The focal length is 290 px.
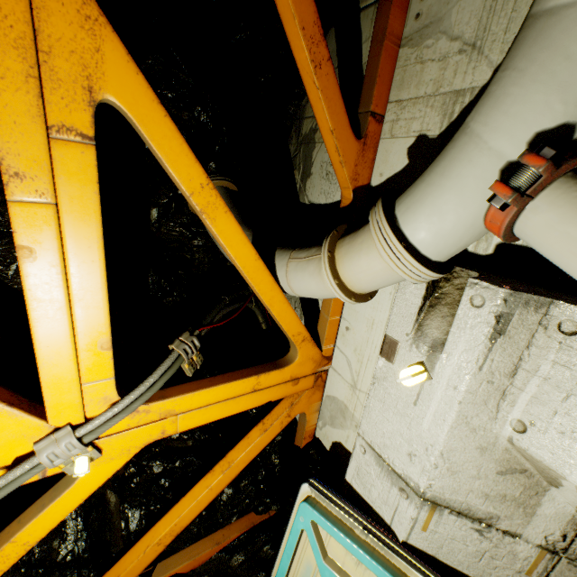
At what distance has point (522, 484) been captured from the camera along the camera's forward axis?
5.80ft

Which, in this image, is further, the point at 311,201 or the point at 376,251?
the point at 311,201

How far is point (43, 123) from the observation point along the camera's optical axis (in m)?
1.43

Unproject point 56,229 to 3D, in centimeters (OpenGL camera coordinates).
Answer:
(-129, 33, -160)

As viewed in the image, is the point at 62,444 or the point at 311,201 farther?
the point at 311,201

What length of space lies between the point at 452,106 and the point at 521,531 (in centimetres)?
289

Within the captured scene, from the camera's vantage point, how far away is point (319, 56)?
2041 millimetres

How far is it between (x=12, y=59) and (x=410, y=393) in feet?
9.36

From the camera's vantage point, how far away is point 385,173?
2.57 metres

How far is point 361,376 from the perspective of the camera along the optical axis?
300 centimetres

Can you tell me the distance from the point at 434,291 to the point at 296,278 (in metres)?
1.03

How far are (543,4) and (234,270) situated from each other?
12.1ft

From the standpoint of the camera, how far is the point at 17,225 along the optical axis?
151cm

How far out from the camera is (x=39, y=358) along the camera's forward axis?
5.82 feet

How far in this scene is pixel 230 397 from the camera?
2.72 metres

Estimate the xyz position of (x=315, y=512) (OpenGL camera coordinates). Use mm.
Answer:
(211, -1775, -2285)

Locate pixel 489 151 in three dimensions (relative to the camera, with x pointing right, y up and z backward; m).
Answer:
(0.90, 0.62, -1.30)

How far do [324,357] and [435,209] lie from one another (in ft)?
7.09

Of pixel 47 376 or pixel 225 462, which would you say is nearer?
pixel 47 376

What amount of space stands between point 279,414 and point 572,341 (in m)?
2.66

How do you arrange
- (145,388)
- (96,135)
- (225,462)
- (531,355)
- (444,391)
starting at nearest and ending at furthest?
(531,355) → (444,391) → (145,388) → (96,135) → (225,462)

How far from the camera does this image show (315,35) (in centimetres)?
198

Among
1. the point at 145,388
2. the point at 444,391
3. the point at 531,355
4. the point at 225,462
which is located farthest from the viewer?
the point at 225,462
